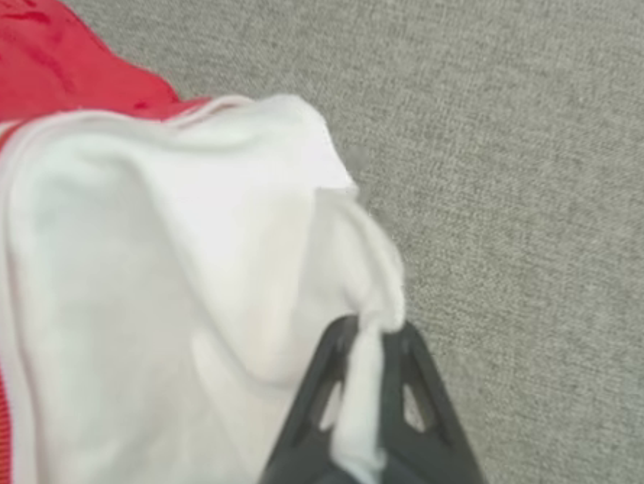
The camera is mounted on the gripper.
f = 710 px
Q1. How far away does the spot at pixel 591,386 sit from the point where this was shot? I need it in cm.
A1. 16.0 cm

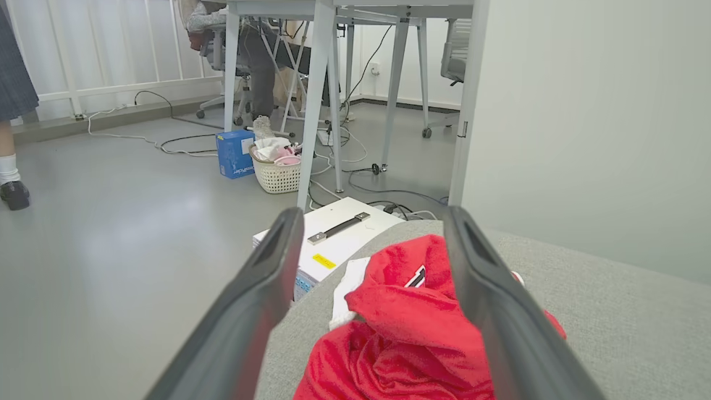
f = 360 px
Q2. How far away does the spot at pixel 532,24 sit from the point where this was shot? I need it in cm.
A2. 58.7 cm

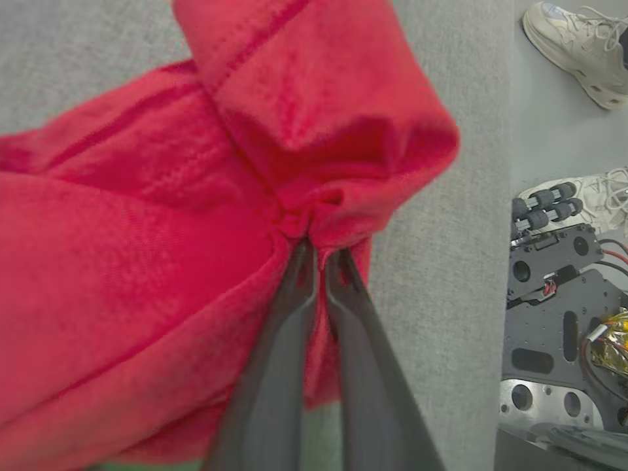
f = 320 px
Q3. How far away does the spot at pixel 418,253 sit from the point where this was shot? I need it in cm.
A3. 13.1 cm

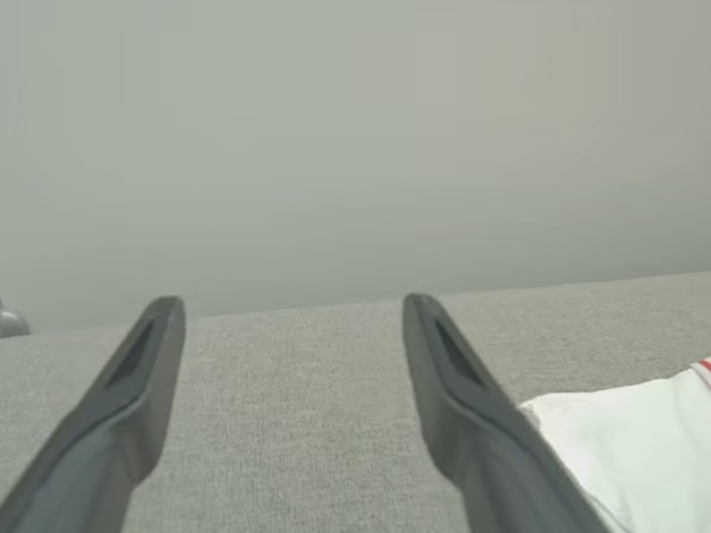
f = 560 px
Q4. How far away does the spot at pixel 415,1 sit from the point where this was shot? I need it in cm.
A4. 52.5 cm

